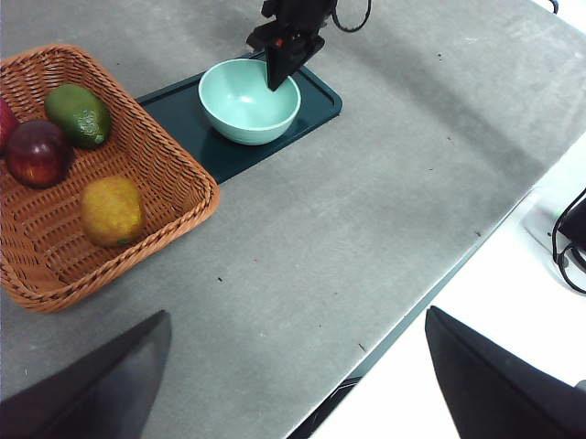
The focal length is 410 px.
**Question:** Is the gripper going to be short of the green fruit at (x=78, y=114) even after moving 700 mm in the direction it points?
a: No b: Yes
**Answer:** a

**Question:** Is the gripper going to be short of the dark red-purple fruit at (x=37, y=153) even after moving 100 mm in the direction it points?
a: No b: Yes
**Answer:** b

**Question:** Is the gripper going to be short of the round orange fruit at (x=111, y=210) even after moving 200 mm in the direction it points?
a: Yes b: No
**Answer:** a

